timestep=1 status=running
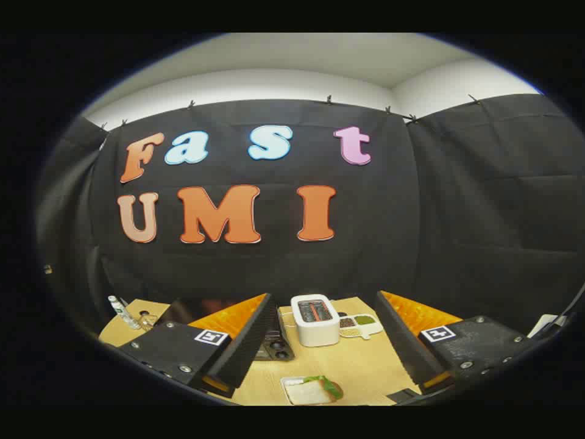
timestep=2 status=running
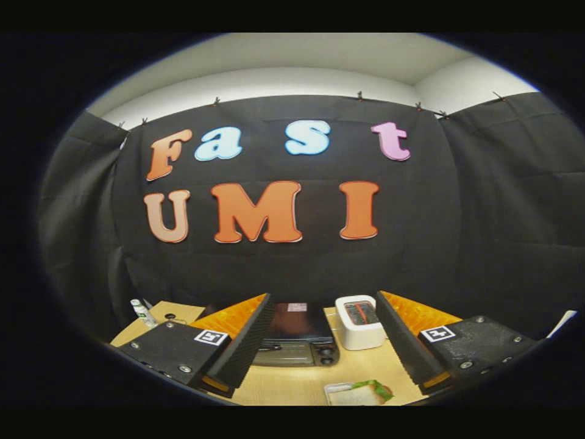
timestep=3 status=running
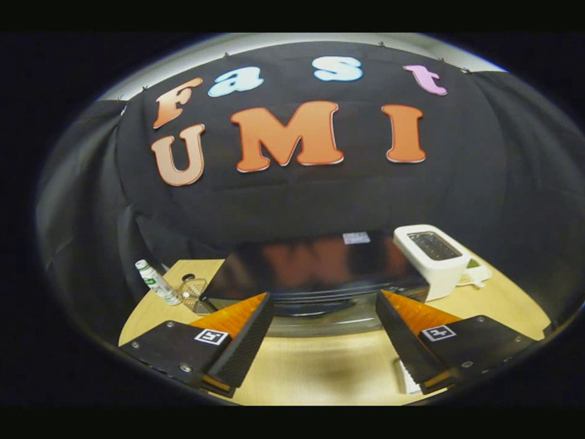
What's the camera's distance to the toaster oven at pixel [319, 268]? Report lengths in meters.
Approximately 0.35 meters.

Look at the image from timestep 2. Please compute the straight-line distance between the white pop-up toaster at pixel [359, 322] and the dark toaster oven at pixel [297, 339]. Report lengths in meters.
Approximately 0.21 meters.

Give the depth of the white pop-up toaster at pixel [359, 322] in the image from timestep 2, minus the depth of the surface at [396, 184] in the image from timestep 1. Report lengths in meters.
-0.45 meters.

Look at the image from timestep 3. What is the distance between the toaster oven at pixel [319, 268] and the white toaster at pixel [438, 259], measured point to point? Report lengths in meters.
Approximately 0.28 meters.

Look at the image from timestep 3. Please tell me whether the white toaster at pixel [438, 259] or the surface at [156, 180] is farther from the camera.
The surface at [156, 180].

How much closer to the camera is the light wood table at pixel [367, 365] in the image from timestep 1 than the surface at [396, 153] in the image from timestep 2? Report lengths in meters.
0.41 meters.

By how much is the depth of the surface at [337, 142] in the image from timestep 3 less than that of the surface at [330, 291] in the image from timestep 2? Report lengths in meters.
0.17 meters.

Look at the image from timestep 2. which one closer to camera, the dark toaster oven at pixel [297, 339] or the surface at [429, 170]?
The dark toaster oven at pixel [297, 339].

